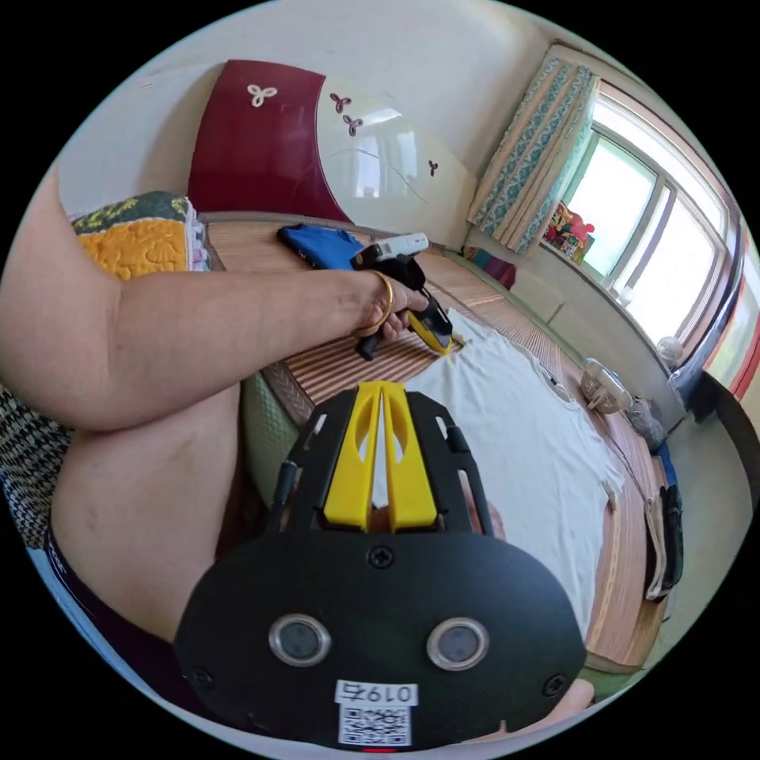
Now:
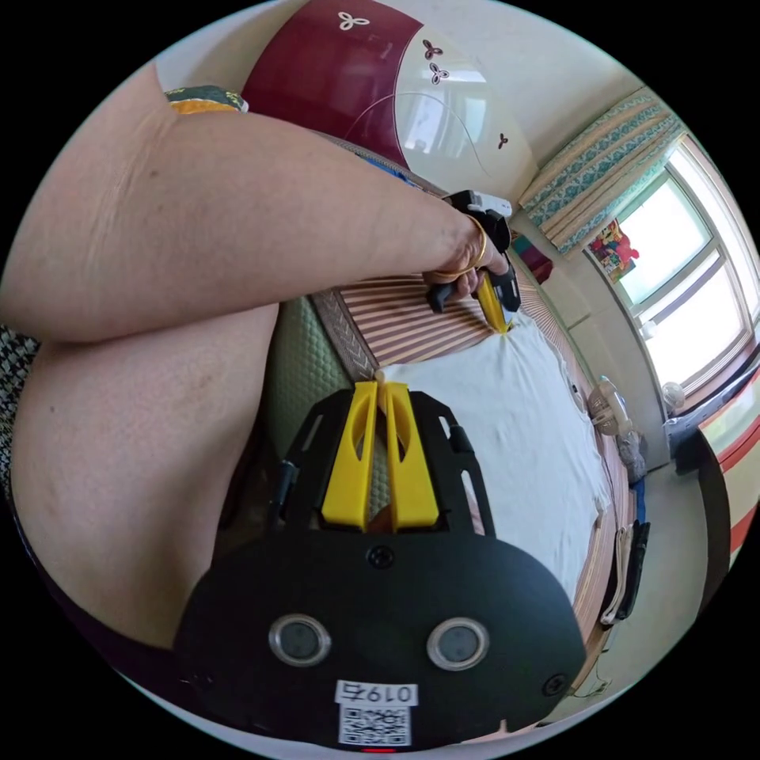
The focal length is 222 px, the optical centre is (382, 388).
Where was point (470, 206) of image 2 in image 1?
[379, 258]
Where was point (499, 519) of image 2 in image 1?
hidden
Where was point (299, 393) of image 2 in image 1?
[263, 442]
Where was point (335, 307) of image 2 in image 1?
[281, 374]
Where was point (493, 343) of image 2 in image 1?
[438, 367]
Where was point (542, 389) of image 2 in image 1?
[507, 394]
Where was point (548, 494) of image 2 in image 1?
[530, 493]
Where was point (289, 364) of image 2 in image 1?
[254, 424]
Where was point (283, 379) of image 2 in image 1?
[252, 436]
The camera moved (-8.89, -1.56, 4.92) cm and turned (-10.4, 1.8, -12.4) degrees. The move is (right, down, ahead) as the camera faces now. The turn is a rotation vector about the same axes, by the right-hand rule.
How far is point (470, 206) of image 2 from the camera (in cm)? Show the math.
Match in image 1: (379, 258)
Lens distortion: too large to triangulate
Estimated depth ~ 24.6 cm
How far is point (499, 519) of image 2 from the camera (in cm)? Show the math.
Match in image 1: hidden, so can't triangulate
Estimated depth ~ 23.8 cm
